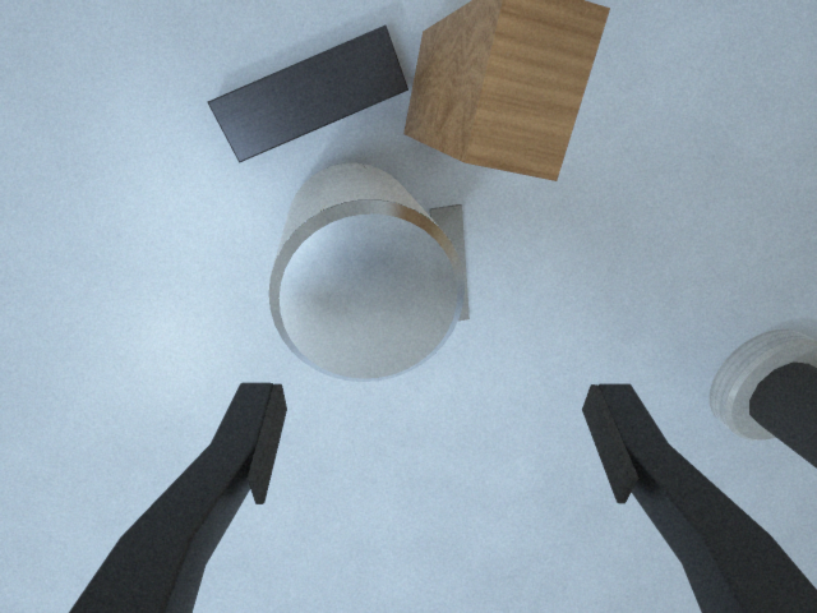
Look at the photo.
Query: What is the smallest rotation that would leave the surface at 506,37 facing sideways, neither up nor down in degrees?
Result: 90
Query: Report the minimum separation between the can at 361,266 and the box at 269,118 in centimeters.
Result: 2
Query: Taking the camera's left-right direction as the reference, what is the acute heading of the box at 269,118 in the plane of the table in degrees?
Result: 21
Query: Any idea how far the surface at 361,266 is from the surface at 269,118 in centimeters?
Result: 11
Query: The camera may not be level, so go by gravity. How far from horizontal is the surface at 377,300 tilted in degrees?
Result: 0
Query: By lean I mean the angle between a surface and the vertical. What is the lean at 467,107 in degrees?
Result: 0
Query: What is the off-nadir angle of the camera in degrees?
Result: 25
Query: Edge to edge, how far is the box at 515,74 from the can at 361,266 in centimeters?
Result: 2
